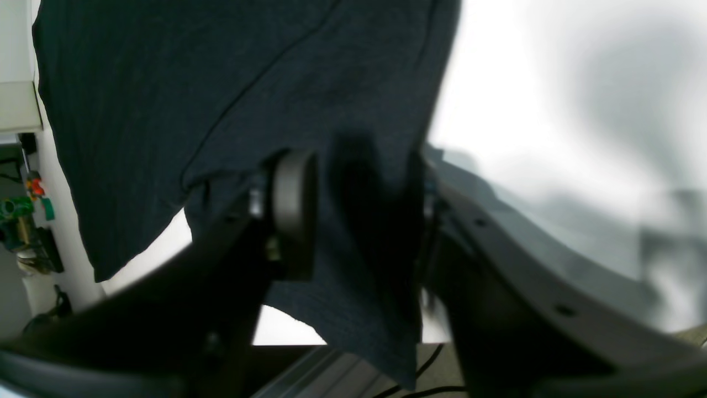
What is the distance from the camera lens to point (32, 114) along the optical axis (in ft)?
1.992
